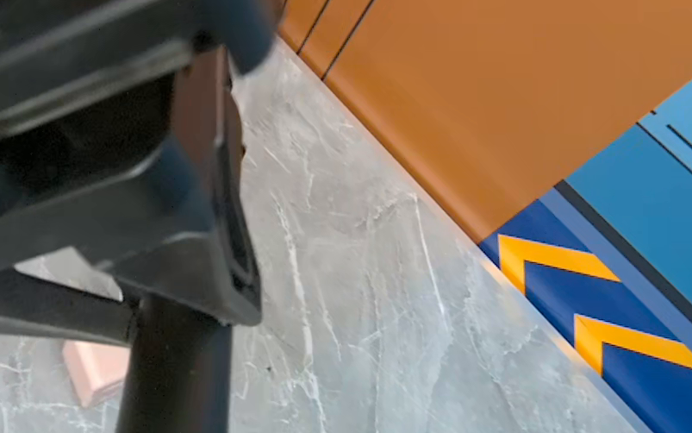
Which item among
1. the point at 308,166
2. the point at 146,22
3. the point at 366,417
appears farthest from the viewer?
the point at 308,166

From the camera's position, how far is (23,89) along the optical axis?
0.057 m

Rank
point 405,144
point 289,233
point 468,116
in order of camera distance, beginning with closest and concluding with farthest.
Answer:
point 289,233 < point 468,116 < point 405,144

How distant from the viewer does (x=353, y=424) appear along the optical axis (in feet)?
1.254

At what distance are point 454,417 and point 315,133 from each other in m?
0.230

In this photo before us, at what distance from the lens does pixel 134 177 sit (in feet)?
0.221

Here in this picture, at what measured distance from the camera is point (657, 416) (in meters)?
0.545

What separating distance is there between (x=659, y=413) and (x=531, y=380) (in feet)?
0.431

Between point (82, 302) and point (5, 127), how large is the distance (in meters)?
0.058

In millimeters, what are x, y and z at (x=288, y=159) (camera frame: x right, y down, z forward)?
(-50, -44, 471)

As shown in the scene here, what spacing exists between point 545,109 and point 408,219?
0.126 metres

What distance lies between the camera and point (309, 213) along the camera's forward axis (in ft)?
1.483

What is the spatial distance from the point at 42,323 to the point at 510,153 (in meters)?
0.452

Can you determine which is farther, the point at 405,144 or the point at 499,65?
the point at 405,144

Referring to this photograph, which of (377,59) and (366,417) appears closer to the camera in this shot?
(366,417)

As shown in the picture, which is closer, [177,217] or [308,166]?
[177,217]

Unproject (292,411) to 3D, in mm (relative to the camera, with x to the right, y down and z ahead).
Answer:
(-36, 111, 364)

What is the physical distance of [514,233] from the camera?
1.772 feet

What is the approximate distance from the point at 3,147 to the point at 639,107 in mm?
450

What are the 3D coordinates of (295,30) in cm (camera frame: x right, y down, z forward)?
(-5.3, -17.1, 56.9)

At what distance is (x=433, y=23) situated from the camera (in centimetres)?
49.5

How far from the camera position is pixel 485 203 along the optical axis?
0.542 meters

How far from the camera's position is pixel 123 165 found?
68 mm
